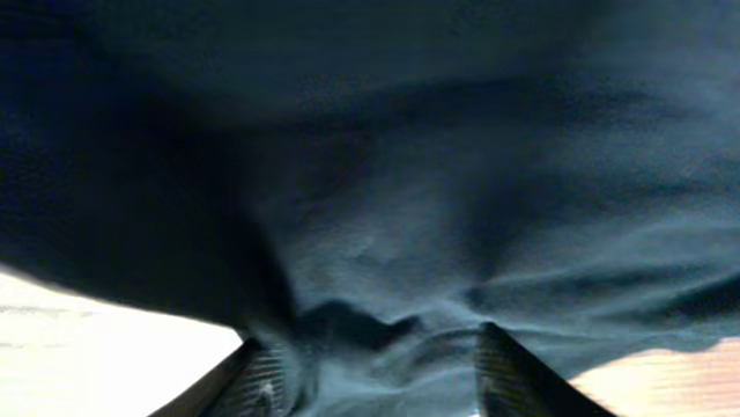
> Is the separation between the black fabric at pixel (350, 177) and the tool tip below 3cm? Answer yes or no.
no
